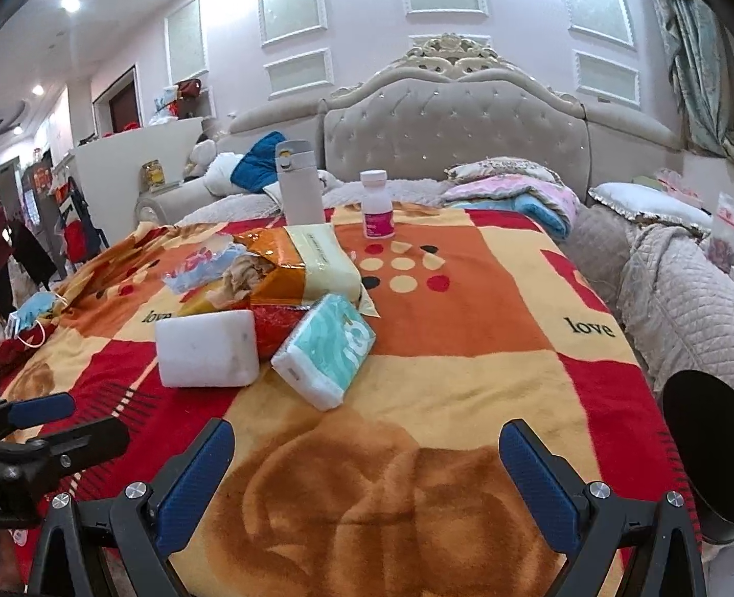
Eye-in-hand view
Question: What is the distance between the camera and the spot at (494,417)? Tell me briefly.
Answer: Roughly 7.1 in.

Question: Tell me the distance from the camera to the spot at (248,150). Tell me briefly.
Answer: About 72.4 in from the camera.

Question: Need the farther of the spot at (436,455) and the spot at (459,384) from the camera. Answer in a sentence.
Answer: The spot at (459,384) is deeper.

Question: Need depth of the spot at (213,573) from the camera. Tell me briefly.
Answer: Approximately 4.1 in.

